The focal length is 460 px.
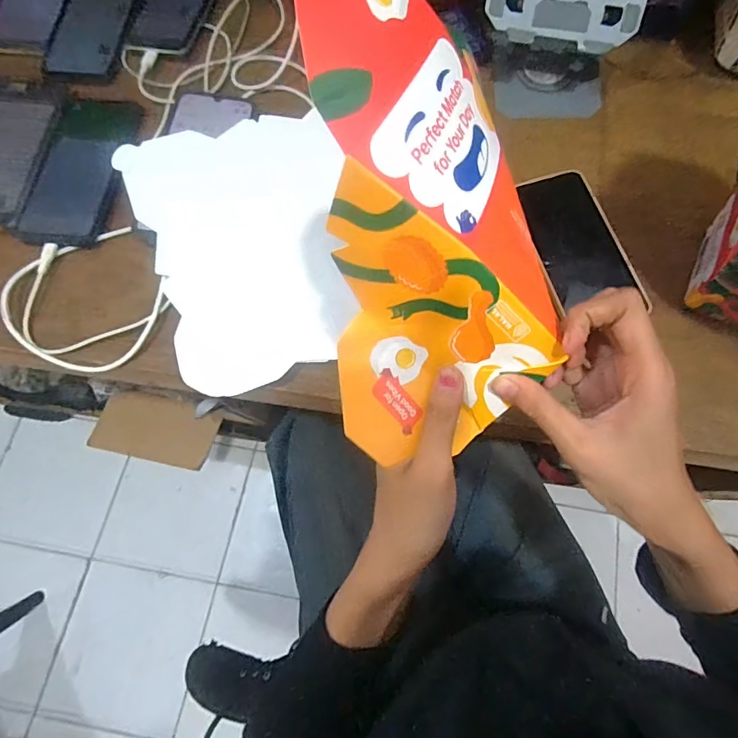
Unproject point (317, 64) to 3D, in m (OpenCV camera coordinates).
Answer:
(-0.017, -0.113, 0.166)

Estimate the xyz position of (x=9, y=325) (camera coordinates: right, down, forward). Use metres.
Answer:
(-0.302, -0.041, 0.436)

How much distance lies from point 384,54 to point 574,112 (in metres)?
0.373

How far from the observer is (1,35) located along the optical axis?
0.525m

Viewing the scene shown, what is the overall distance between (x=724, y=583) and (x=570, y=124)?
1.417 feet

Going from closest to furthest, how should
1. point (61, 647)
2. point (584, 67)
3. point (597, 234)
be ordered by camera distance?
1. point (597, 234)
2. point (584, 67)
3. point (61, 647)

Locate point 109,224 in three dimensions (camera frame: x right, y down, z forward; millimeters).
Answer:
(-239, -141, 462)

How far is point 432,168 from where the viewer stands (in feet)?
0.629

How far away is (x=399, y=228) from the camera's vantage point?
0.196 m

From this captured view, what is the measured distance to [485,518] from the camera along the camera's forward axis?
55.3cm

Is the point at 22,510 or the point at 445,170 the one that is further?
the point at 22,510

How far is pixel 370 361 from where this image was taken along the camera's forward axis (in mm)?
246

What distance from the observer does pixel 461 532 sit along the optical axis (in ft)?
1.818

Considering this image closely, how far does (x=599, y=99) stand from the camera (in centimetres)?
44.8

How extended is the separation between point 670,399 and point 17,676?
1.389 m

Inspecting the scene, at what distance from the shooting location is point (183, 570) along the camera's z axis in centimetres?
111.9

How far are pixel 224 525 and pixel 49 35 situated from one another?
0.946 meters

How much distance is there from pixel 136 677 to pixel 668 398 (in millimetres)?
1204

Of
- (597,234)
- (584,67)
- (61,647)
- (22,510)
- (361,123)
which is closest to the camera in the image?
(361,123)

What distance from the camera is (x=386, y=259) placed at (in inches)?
8.24

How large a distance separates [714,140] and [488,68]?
9.76 inches

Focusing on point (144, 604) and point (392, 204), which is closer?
point (392, 204)

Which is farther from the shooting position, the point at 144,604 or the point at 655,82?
the point at 144,604
